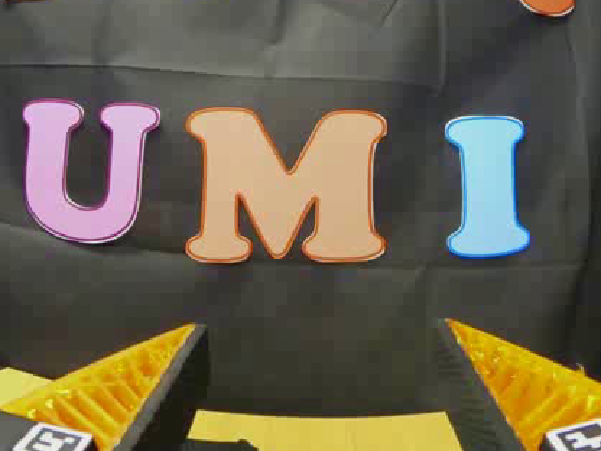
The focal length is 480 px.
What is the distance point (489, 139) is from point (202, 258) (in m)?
0.585

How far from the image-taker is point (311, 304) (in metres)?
0.831

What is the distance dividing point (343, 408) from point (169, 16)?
3.004 feet

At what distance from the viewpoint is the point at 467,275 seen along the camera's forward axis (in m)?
0.837

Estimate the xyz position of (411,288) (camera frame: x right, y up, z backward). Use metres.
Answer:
(0.197, -0.131, -0.836)

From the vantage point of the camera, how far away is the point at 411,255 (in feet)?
2.746

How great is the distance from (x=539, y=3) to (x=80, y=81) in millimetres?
1000

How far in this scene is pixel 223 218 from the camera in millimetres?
826

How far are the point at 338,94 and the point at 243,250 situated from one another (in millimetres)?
363

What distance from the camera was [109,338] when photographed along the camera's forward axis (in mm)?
816

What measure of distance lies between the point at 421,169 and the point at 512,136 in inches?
8.10

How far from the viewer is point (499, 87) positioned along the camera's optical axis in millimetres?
852

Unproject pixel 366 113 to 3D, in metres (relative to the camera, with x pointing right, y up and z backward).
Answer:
(0.121, 0.230, -0.837)

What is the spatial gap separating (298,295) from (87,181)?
0.450m

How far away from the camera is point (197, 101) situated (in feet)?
2.722

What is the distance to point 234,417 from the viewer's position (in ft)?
2.715

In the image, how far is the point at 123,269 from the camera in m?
0.818

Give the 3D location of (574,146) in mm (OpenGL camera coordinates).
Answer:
(561, 164, -847)
